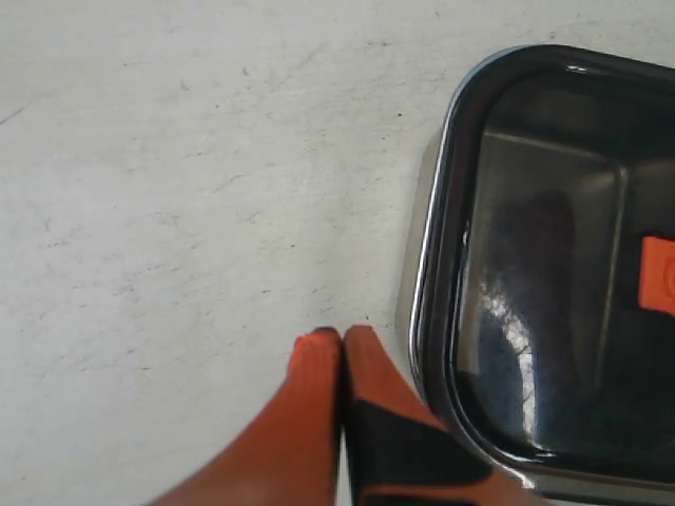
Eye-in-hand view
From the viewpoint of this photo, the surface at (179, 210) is 22.4cm away.
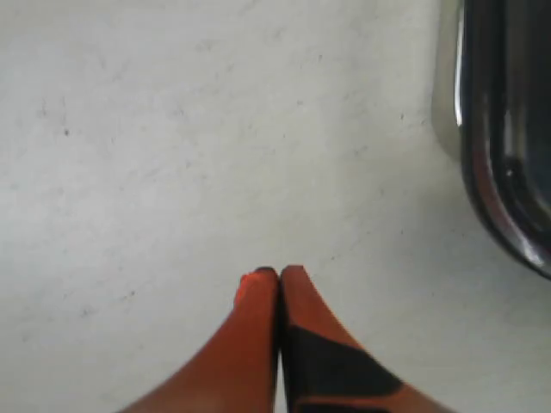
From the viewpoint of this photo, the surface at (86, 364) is 20.8cm away.
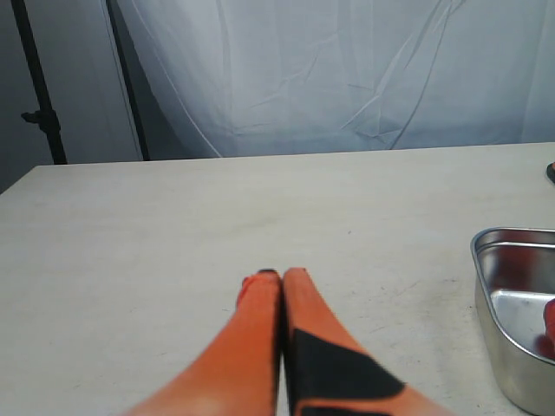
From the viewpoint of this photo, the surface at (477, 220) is 48.6cm away.
